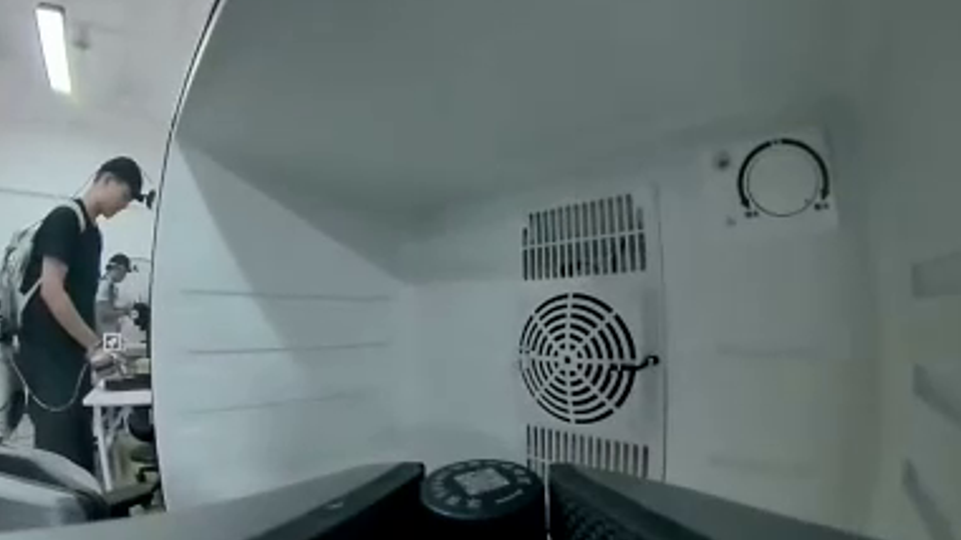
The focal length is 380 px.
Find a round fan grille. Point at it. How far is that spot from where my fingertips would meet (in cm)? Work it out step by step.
Where the fingertips would meet: at (470, 455), depth ≈ 10.7 cm
Round fan grille: at (583, 357), depth ≈ 23.1 cm
Forward = object depth − fingertip depth = 23.1 − 10.7 = 12.4 cm
Right of the fingertips ≈ 6.3 cm
Down from the fingertips ≈ -0.2 cm
Straight-line distance = √(forward² + right² + down²) = √(12.4² + 6.3² + (-0.2)²) = 13.9 cm
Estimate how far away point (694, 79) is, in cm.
14.9
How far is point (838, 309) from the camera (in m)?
0.149
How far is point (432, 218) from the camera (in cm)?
34.0
